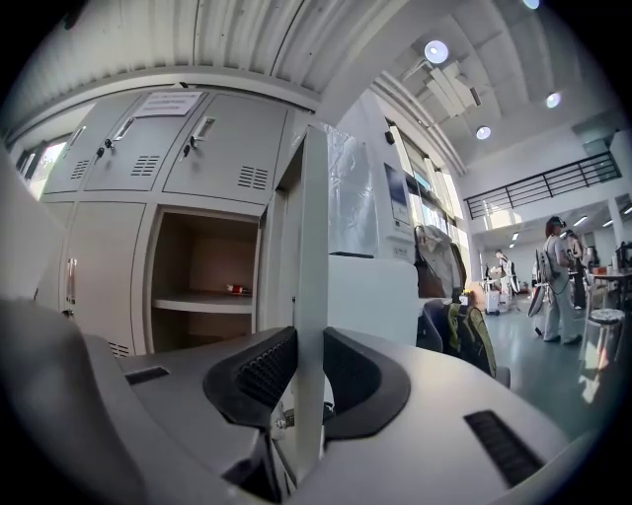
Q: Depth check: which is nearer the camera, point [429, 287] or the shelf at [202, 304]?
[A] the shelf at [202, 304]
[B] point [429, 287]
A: [A] the shelf at [202, 304]
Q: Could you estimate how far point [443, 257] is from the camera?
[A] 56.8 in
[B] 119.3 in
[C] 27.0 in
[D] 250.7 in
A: [A] 56.8 in
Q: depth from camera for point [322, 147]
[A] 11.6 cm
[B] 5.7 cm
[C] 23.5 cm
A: [A] 11.6 cm
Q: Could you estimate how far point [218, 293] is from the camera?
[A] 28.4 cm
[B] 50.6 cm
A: [B] 50.6 cm
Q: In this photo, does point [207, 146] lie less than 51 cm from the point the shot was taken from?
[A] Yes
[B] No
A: [A] Yes
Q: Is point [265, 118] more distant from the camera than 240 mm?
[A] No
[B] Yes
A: [B] Yes
